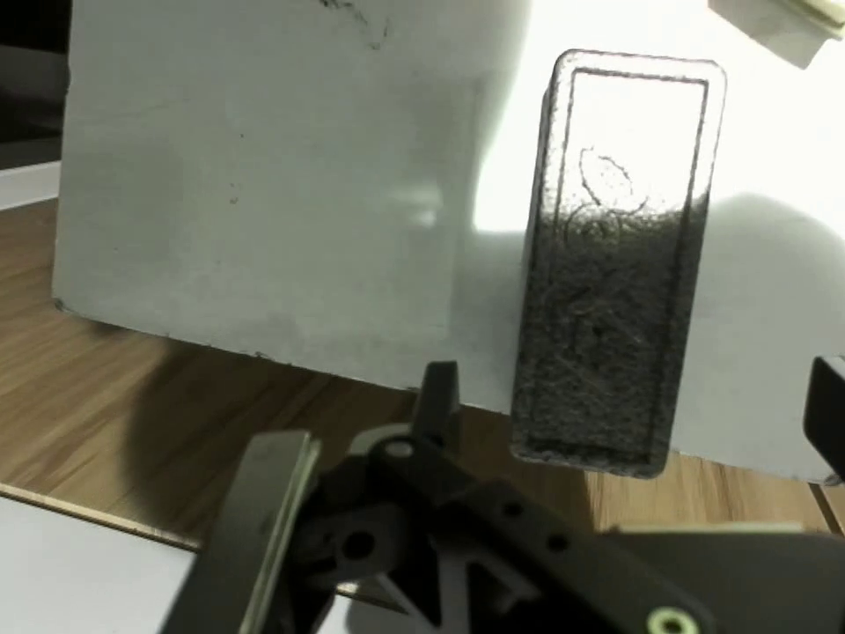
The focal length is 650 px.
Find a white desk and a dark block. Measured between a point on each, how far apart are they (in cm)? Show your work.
White desk: pixel (266, 221), depth ≈ 23.3 cm
Dark block: pixel (609, 282), depth ≈ 20.3 cm
Gap across the image ≈ 12.2 cm
Depth gap = 23.3 − 20.3 = 3.0 cm
Straight-line distance = √(gap across the image² + depth gap²) = √(12.2² + 3.0²) = 12.6 cm
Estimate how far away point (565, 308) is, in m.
0.206
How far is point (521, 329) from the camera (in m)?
0.212
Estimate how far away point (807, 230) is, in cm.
20.7
